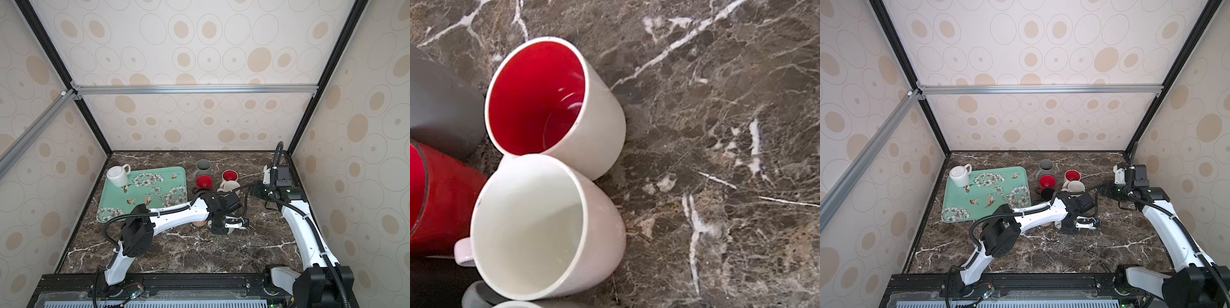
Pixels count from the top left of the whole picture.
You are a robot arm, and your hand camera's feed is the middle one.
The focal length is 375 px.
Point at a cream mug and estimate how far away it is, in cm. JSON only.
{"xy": [541, 226], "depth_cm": 27.2}
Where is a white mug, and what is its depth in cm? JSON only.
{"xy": [600, 128], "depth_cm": 26.8}
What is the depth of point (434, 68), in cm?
31.9
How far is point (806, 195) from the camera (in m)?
0.259
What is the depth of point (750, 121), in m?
0.281
